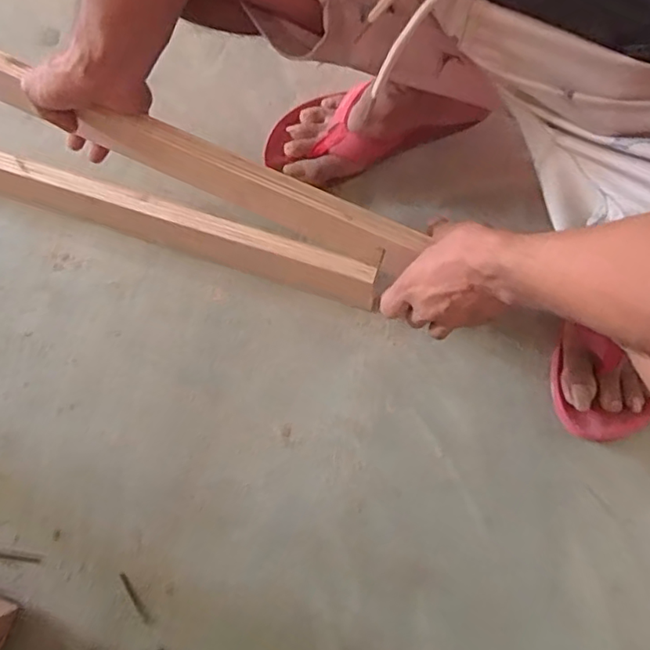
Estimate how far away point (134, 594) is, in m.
0.521
